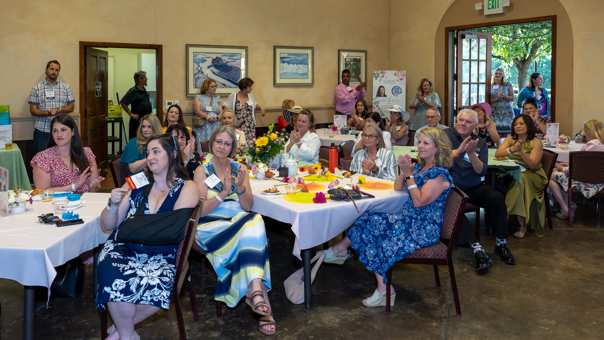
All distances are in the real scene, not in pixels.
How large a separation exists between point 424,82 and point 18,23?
7.14 m

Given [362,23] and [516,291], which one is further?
[362,23]

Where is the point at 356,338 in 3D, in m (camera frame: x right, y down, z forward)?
(0.34, 1.05, 2.95)

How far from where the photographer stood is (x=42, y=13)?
714 centimetres

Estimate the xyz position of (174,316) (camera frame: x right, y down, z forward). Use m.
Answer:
(-0.87, 0.99, 3.21)

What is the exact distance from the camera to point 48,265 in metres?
2.35

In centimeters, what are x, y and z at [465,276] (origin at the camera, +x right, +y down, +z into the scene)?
(136, 89, 396)

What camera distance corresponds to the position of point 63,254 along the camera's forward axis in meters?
2.50

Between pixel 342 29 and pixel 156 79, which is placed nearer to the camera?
pixel 156 79

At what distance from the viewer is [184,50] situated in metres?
8.34

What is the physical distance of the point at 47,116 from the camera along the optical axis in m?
7.01

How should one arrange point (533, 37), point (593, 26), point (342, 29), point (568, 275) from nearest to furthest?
point (568, 275) < point (593, 26) < point (342, 29) < point (533, 37)

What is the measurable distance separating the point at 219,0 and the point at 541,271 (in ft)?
22.9

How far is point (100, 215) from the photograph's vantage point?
283 cm

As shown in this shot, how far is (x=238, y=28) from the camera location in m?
8.84

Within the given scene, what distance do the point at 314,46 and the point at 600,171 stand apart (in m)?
6.11

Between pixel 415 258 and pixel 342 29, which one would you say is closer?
pixel 415 258

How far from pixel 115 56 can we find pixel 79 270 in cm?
955

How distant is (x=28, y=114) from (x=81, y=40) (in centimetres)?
140

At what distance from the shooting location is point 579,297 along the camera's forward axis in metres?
3.55

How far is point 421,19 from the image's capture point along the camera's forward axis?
991 centimetres

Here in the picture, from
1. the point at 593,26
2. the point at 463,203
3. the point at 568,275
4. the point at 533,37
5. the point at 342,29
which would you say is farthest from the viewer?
the point at 533,37

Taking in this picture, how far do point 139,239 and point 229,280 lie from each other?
29.3 inches
